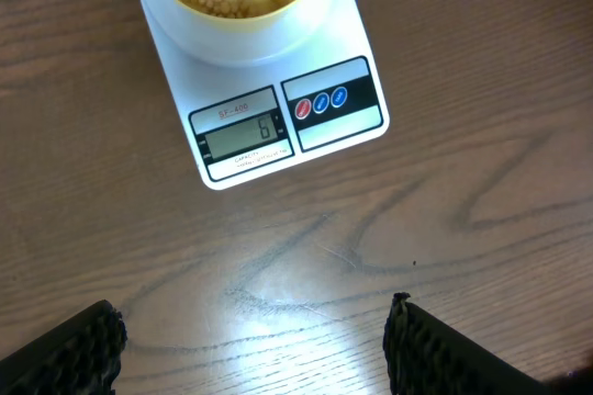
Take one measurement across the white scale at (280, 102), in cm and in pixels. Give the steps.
Actual size ~ 15.0 cm
Edges: (174, 97), (364, 34)
Size in pixels = sqrt((364 - 174)**2 + (97 - 34)**2) = 200 px
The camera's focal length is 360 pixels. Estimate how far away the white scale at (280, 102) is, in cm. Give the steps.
Distance from the camera = focal length * actual size / size in pixels = 360 * 15.0 / 200 = 27.0 cm
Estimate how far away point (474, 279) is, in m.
0.29
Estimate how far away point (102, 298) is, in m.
0.29
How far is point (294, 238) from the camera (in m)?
0.29
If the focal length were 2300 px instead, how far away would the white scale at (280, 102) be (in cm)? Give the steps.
Distance from the camera = focal length * actual size / size in pixels = 2300 * 15.0 / 200 = 172.5 cm
